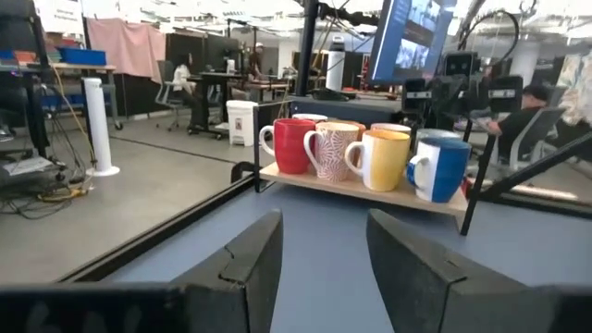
How far ahead of your fingertips is the blue mug, counting only the way the gripper faces in cm? 37.1
Does the end effector need a leftward or rightward shift to align with the blue mug? right
